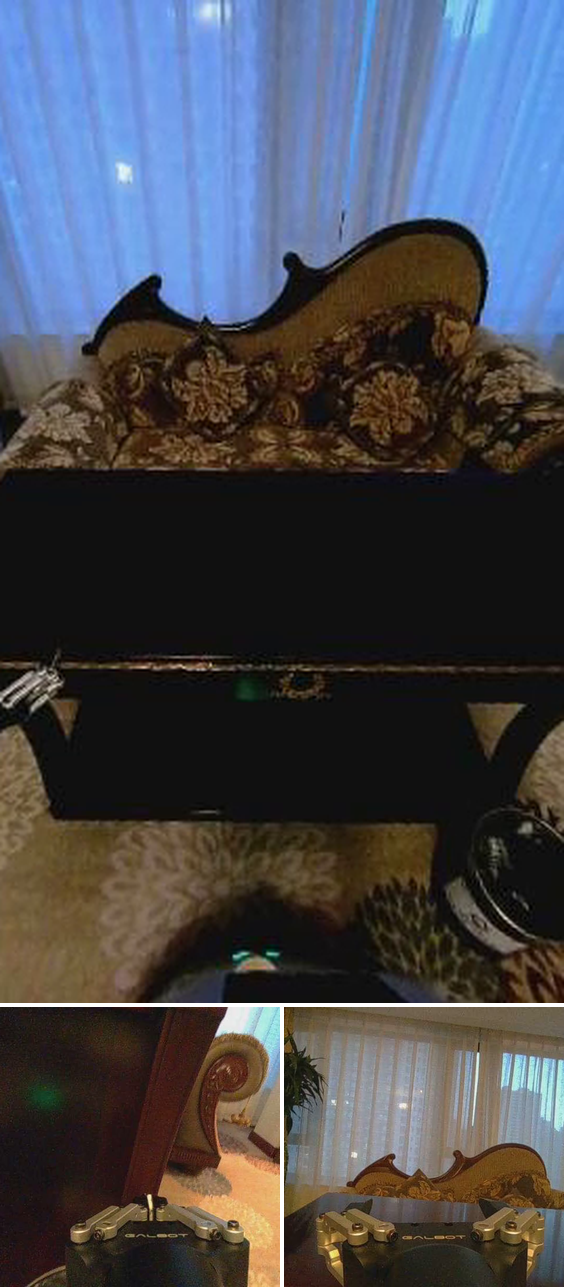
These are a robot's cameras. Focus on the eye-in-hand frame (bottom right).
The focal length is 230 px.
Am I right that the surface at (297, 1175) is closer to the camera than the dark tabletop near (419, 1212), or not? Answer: nope
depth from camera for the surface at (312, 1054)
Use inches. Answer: around 92.5 in
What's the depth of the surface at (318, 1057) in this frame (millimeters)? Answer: around 2347 mm
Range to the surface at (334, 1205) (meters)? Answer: around 0.553 m
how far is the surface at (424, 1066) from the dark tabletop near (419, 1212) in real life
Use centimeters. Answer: around 220.2 cm
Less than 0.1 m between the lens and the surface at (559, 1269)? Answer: nope
